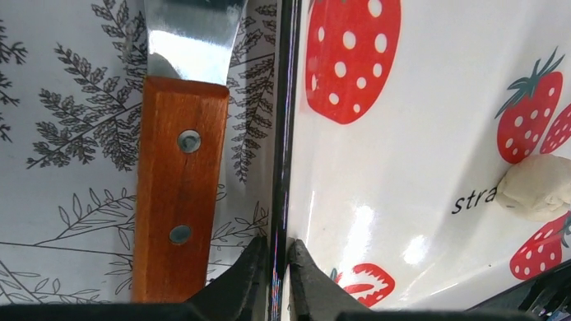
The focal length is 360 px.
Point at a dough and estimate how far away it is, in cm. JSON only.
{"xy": [540, 185], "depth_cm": 20.5}
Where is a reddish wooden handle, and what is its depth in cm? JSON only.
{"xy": [183, 106], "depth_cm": 9.3}
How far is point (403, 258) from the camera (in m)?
0.207
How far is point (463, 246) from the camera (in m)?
0.235
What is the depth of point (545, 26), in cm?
15.7
